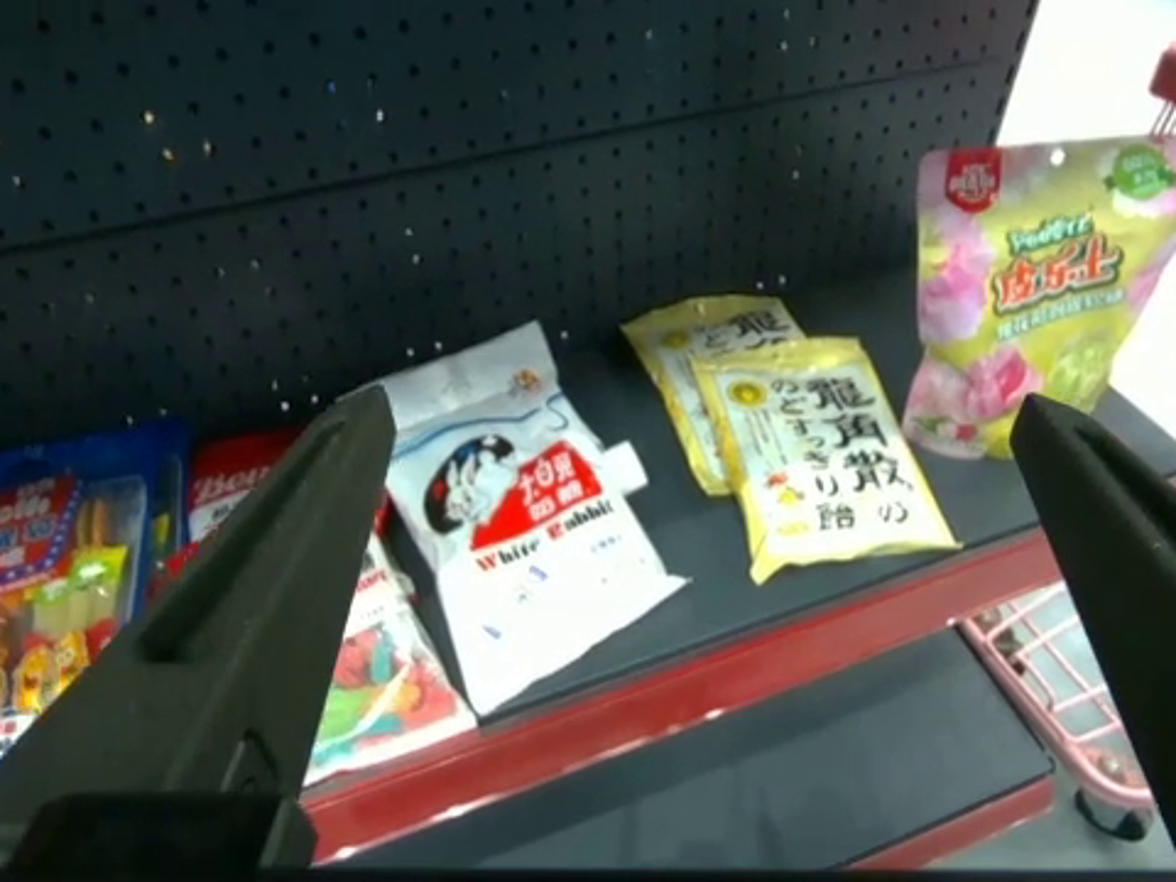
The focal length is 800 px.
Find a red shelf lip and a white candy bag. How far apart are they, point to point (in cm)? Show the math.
Red shelf lip: pixel (505, 758), depth ≈ 43.6 cm
White candy bag: pixel (510, 503), depth ≈ 47.7 cm
Difference across the image ≈ 13.7 cm
Depth difference = 47.7 - 43.6 = 4.1 cm
Straight-line distance = √(difference across the image² + depth difference²) = √(13.7² + 4.1²) = 14.3 cm
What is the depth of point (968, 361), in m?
0.502
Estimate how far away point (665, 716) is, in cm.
46.4
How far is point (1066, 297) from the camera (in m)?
0.492
